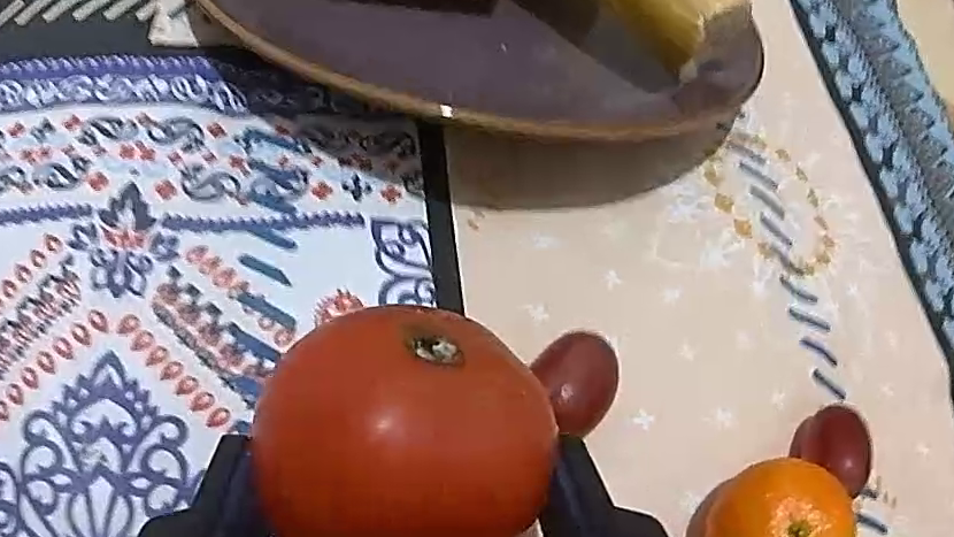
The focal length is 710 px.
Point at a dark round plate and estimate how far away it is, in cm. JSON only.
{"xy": [533, 62], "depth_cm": 20.3}
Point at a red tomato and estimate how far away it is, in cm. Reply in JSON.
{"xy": [400, 436], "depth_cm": 9.4}
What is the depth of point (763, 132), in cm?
21.7
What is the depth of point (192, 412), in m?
0.144
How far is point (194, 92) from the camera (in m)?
0.184
